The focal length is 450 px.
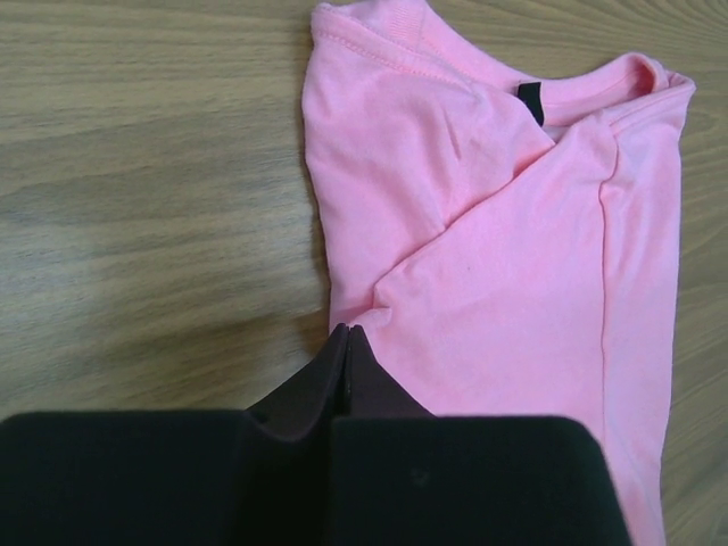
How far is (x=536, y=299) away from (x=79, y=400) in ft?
0.645

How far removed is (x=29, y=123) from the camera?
0.431 feet

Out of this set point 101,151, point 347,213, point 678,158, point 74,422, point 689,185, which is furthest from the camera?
point 689,185

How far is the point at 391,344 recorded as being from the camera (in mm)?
184

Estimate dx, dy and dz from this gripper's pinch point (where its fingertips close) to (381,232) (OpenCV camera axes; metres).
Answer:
(0.012, -0.035, 0.030)

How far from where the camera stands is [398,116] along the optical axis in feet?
0.571

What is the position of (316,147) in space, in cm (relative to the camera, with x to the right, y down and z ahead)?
(-1.9, -4.9, 16.6)

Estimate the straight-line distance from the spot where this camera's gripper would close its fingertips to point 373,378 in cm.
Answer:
5.3

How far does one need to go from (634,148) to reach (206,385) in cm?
24.1

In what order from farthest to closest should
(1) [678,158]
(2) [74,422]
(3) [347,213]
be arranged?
(1) [678,158] > (3) [347,213] > (2) [74,422]

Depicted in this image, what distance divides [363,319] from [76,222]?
10.2 centimetres

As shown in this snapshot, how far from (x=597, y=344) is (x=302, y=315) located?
175 millimetres

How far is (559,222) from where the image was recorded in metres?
0.222

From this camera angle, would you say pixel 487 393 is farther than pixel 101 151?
Yes

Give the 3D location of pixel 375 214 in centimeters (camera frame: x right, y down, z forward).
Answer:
(0.3, -2.6, 17.9)

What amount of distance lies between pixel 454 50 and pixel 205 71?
0.106 metres

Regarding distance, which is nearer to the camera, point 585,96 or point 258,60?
point 258,60

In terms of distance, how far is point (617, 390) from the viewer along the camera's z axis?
0.853 ft

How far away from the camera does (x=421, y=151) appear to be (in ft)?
0.596

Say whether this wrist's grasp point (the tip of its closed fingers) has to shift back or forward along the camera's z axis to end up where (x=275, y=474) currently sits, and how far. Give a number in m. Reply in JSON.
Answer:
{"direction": "back", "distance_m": 0.103}

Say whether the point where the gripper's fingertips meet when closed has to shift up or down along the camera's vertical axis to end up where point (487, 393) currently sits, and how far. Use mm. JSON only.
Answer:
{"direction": "down", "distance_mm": 38}

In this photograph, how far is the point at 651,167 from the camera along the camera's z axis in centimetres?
25.2

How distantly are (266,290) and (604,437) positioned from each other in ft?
0.688

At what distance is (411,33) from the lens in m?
0.174

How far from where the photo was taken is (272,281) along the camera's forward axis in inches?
6.63

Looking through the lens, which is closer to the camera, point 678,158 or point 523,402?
point 523,402

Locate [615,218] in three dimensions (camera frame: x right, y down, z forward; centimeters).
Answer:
(13.8, -3.4, 24.5)
